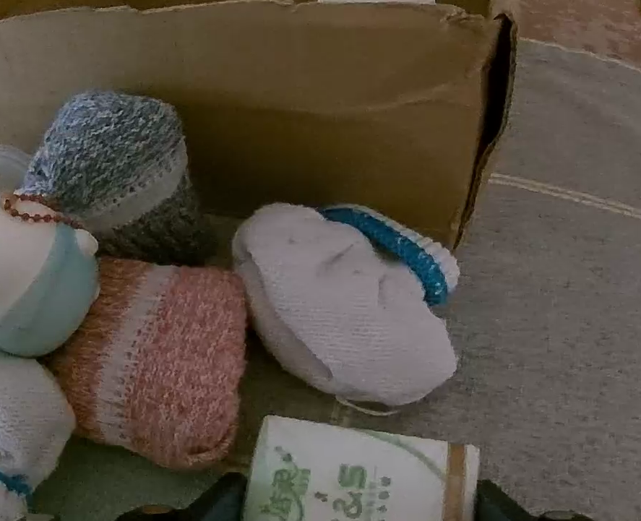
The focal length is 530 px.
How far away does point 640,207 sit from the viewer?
224 millimetres

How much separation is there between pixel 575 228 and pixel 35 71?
22.9 cm

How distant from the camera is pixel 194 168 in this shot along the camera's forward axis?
20.4cm

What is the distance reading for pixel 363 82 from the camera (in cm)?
15.5

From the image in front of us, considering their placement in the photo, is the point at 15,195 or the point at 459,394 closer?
the point at 15,195

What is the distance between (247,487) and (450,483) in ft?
0.169

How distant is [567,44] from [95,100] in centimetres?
31.7

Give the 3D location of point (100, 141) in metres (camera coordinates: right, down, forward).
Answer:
(-0.067, -0.038, 0.154)

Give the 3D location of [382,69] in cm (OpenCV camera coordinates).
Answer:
(1.7, -5.6, 15.0)

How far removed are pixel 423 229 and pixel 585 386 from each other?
8.3 cm

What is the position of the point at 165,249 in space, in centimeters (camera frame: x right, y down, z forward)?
(-5.7, -0.5, 19.4)

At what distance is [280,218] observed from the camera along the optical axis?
171mm

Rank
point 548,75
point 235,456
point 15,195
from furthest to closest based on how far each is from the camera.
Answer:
point 548,75 → point 235,456 → point 15,195

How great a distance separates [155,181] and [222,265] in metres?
0.054

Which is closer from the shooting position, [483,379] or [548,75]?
[483,379]

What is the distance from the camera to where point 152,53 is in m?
0.161

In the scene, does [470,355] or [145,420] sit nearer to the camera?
[145,420]

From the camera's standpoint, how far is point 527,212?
0.731ft

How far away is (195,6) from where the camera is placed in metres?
0.146

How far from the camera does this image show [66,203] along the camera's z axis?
0.517 ft

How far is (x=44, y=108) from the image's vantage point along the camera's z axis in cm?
19.4

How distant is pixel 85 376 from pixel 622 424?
177 millimetres

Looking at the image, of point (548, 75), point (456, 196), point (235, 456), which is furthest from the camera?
point (548, 75)
